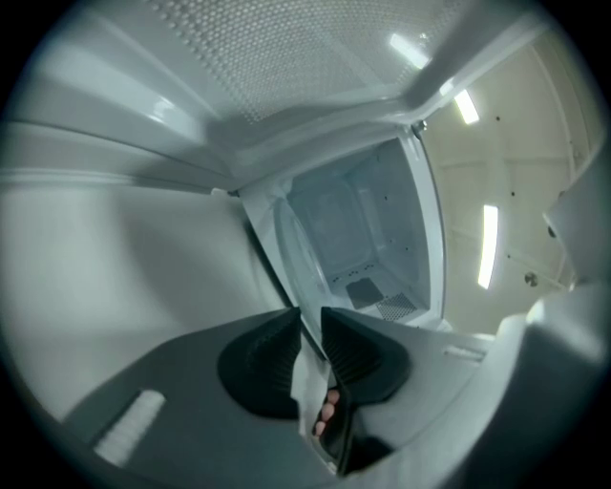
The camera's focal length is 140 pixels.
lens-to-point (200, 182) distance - 99 millimetres.
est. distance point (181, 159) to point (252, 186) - 97 millimetres.
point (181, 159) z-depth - 62 millimetres.
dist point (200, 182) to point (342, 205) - 332 millimetres.
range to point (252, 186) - 157 millimetres.
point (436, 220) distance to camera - 151 millimetres.
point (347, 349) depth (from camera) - 69 millimetres.
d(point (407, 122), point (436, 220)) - 126 millimetres.
